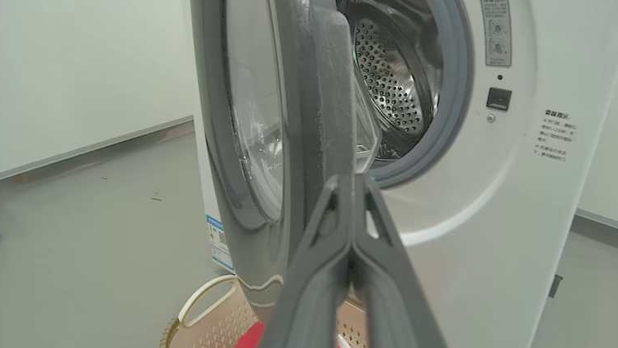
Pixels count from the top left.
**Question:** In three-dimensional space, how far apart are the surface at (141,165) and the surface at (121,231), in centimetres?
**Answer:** The distance is about 45.5 centimeters.

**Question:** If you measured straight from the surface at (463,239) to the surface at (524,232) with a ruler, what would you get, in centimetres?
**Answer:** They're about 7.0 centimeters apart.

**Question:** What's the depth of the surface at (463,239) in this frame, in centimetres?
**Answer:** It's about 47.0 centimeters away.

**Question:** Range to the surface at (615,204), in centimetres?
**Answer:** Its depth is about 89.9 centimeters.

